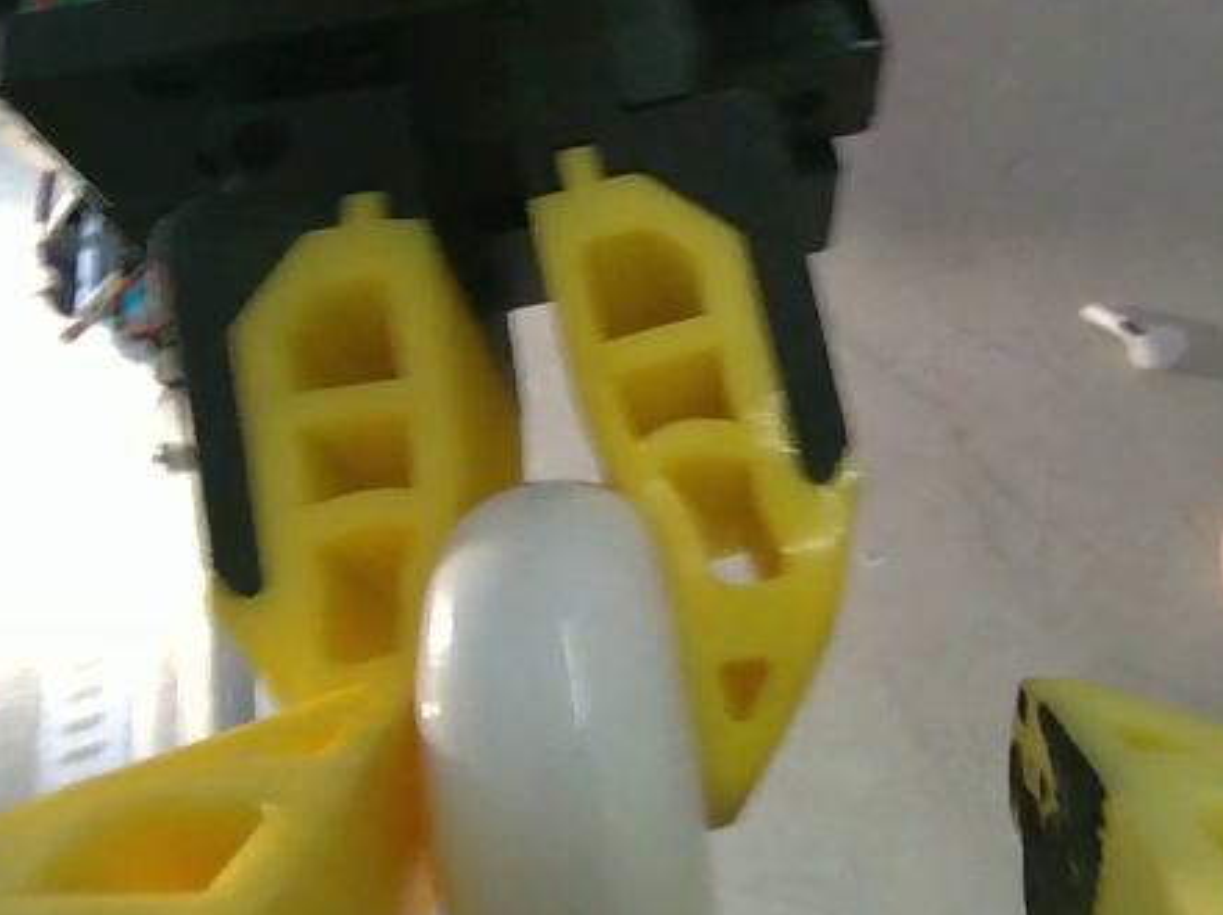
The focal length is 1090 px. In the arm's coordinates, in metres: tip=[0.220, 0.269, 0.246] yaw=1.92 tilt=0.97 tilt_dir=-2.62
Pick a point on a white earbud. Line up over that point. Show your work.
White earbud: at (1152, 345)
Where the gripper would land: (728, 739)
Offset right in the picture ≈ 0.078 m
Offset up in the picture ≈ 0.139 m
Picture right, in the arm's axes = (cos(yaw), sin(yaw)) = (cos(1.92), sin(1.92)) = (-0.342, 0.940)
Picture up, in the arm's axes = (-sin(yaw), cos(yaw)) = (-0.940, -0.342)
Move = offset right * picture right + offset up * picture up = 0.078 * (-0.342, 0.940) + 0.139 * (-0.940, -0.342) = (-0.157, 0.026) m
Target = tip + move = (0.220, 0.269) + (-0.157, 0.026) = (0.063, 0.295) m
Distance to move = sqrt((-0.157)^2 + 0.026^2) = 0.159 m
Lined up already (within 0.02 m)? 0.159 >= 0.02, so no
